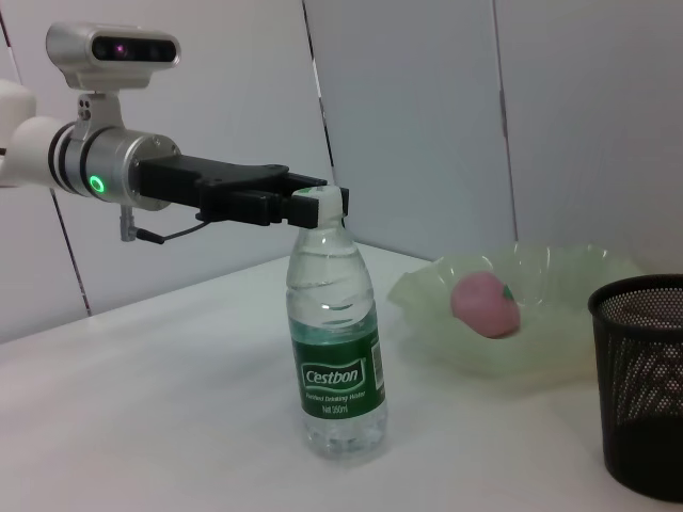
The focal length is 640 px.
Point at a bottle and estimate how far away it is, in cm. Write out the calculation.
Pixel: (336, 341)
Endpoints: (290, 325), (375, 313)
Span in the image = √((375 - 290)² + (325 - 313)²) = 86 px
True span ≈ 5.8 cm
Distance from the camera = focal length · true span / span in the image = 640 · 5.8 / 86 = 43.2 cm
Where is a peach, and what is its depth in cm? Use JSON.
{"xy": [486, 302], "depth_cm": 57.9}
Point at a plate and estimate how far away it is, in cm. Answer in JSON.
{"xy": [555, 353], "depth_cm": 53.0}
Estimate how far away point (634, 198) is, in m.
0.563
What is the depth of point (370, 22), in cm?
81.9
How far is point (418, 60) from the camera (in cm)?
75.8
